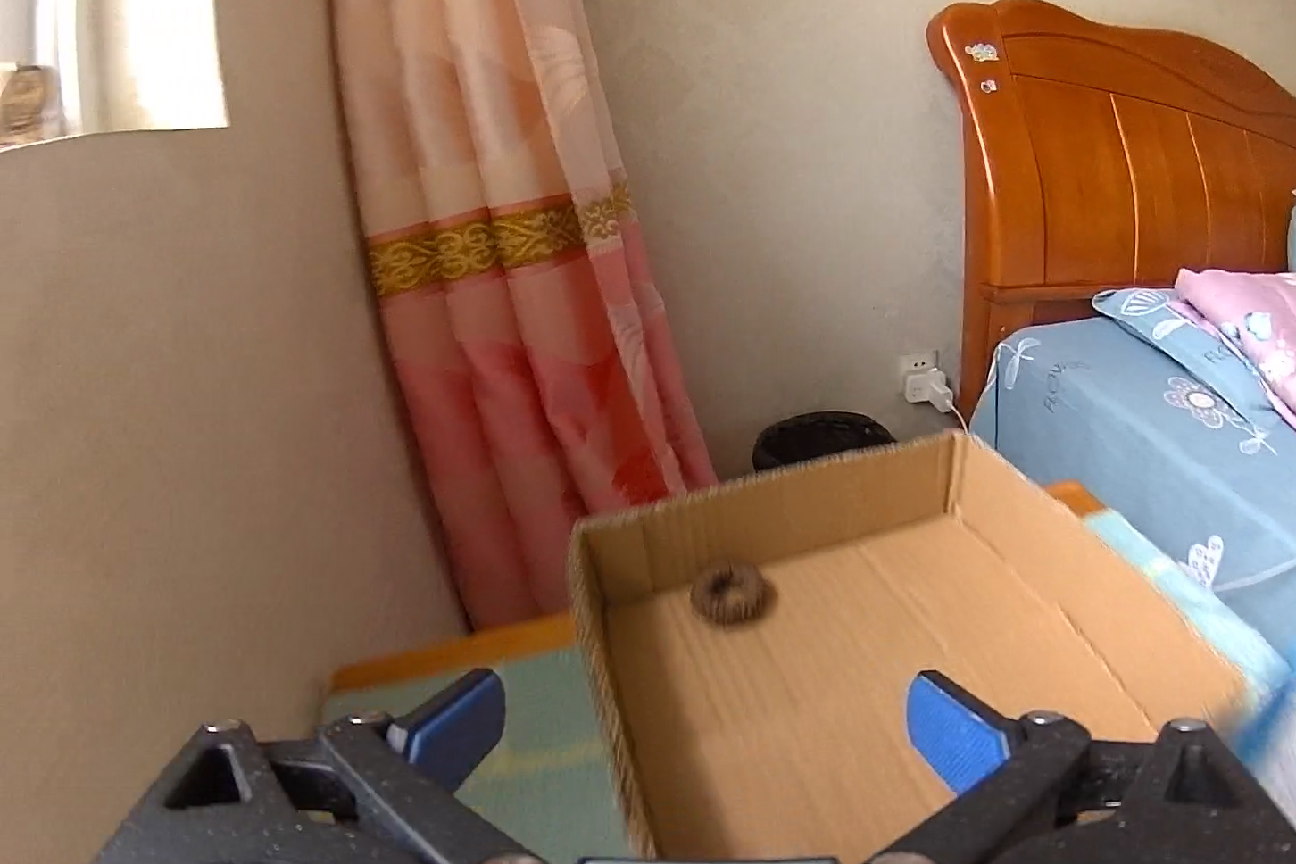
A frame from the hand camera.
By my estimate, the box at (760, 740) is 29 cm from the camera.
To grasp the brown hair scrunchie at (731, 591), the gripper must open about 4 cm.
In this image, the depth of the brown hair scrunchie at (731, 591) is roughly 37 cm.
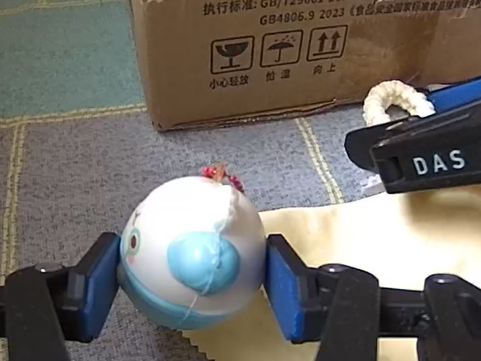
By my estimate, the soft ball at (193, 243) is 12 cm from the camera.
To grasp the soft ball at (193, 243), the gripper must open about 4 cm.
In this image, the depth of the yellow cloth at (476, 231) is roughly 17 cm.
